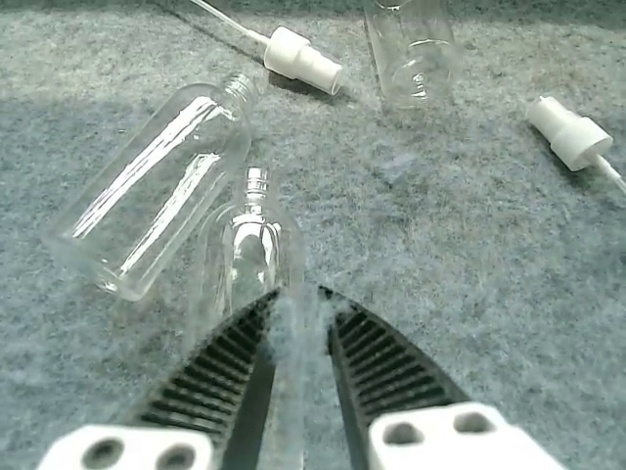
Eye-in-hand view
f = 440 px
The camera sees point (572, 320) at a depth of 0.19 m.
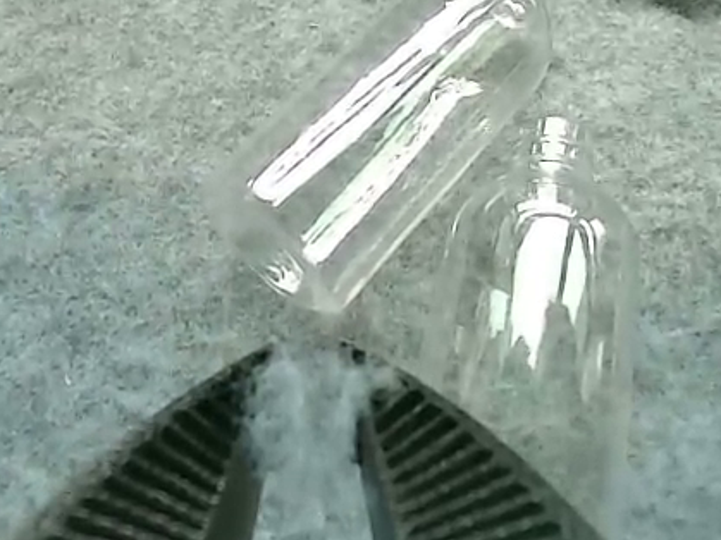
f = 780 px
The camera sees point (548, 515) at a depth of 0.09 m.
